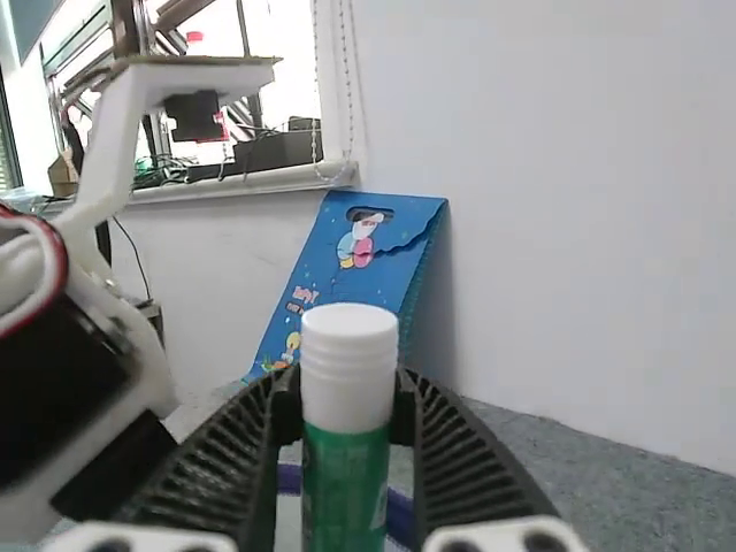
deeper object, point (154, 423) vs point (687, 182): point (687, 182)
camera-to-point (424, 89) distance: 55 cm
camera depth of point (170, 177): 107 cm
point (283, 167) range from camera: 74 cm
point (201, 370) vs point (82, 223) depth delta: 95 cm
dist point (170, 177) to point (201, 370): 40 cm
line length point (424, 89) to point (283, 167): 27 cm
